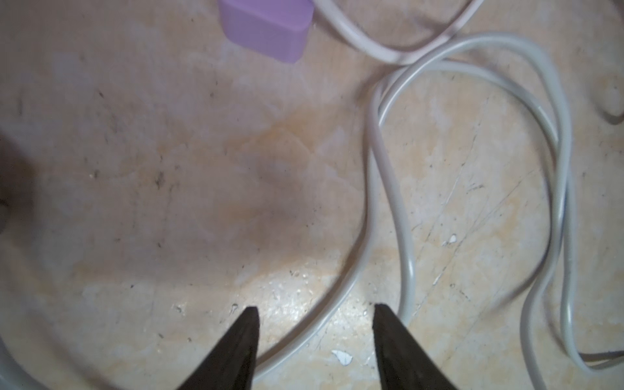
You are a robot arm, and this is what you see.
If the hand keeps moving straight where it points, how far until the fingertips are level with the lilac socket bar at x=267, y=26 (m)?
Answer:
0.075m
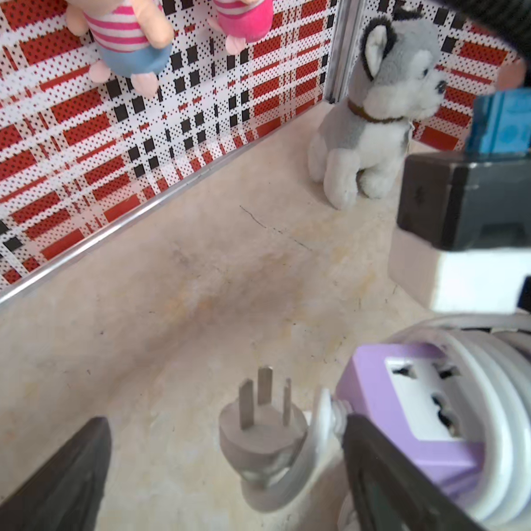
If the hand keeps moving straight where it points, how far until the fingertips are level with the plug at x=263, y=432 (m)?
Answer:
0.012m
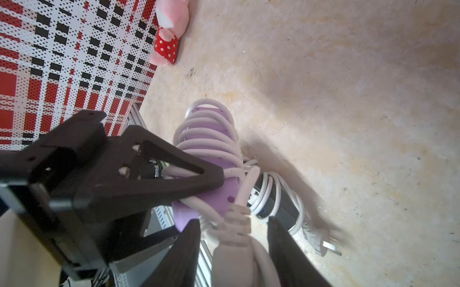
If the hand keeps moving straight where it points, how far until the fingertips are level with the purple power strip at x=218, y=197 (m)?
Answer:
0.030m
